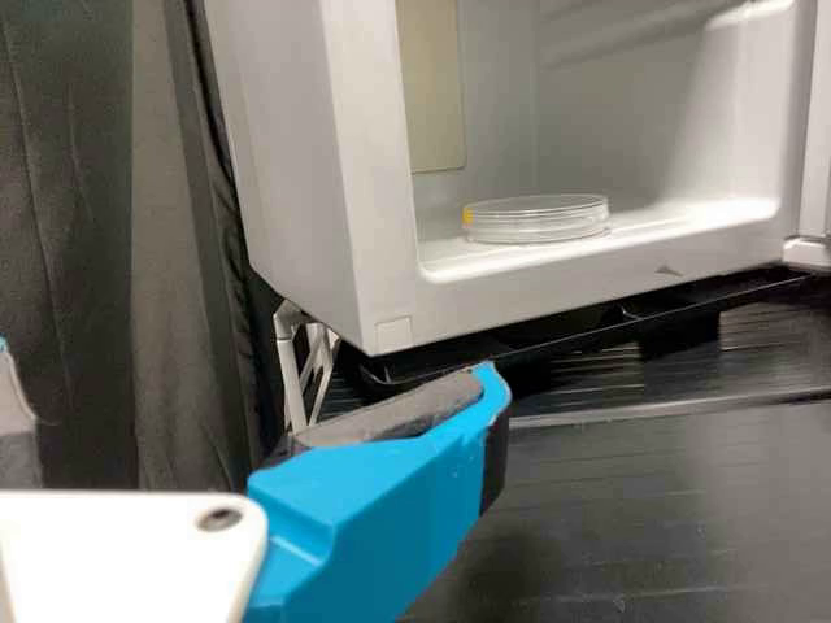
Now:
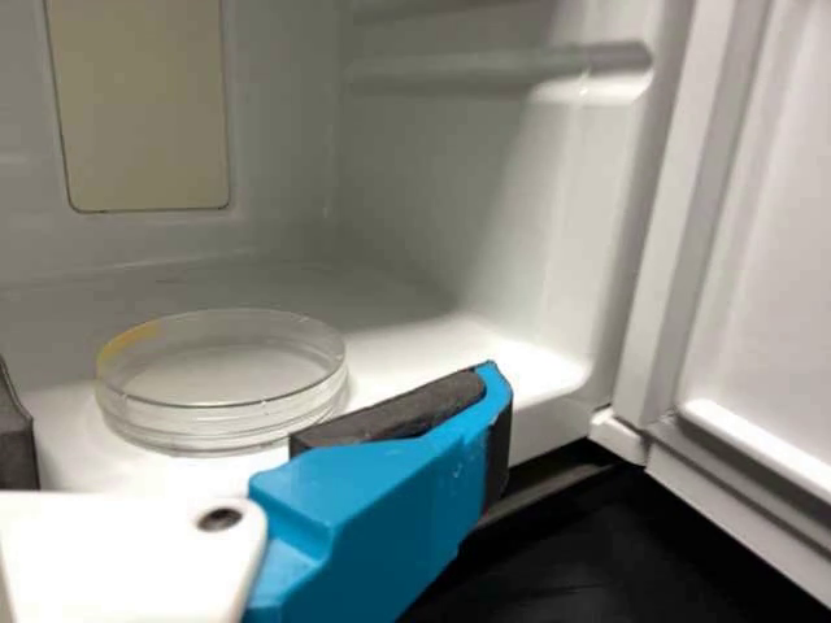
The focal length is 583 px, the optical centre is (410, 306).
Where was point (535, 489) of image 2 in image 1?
[746, 290]
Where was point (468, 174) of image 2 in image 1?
[660, 96]
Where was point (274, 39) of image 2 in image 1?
[489, 40]
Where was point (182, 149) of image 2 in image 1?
[432, 128]
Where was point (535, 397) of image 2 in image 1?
[739, 224]
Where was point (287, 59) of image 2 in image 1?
[499, 52]
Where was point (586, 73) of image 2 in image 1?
[748, 1]
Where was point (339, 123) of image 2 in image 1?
[538, 95]
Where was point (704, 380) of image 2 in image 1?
out of view
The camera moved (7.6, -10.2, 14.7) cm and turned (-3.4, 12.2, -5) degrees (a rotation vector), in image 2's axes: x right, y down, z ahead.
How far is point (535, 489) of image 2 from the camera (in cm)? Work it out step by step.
Same point in image 1: (746, 290)
Lens distortion: small
Without the rotation = (746, 290) rotated by (3.4, -12.2, 5) degrees = (599, 280)
Shift in y = 280 - 489 = -209 px
Pixels from centre = 280 - 306 = -26 px
Depth = (focal length * move down - pixels from centre * move ahead) / shift = (583 * (-10.2) - (-26) * 14.7) / (-209) = (-5946.6 - (-382.2)) / (-209) = -5564.4 / (-209) = 26.6 cm
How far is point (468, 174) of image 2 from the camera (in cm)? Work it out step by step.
Same point in image 1: (660, 96)
Lens distortion: small
Without the rotation = (660, 96) rotated by (3.4, -12.2, 5) degrees = (545, 88)
Shift in y = 88 - 174 = -86 px
Pixels from centre = 88 - 306 = -218 px
Depth = (focal length * move down - pixels from centre * move ahead) / shift = (583 * (-10.2) - (-218) * 14.7) / (-86) = (-5946.6 - (-3204.6)) / (-86) = -2742 / (-86) = 31.9 cm
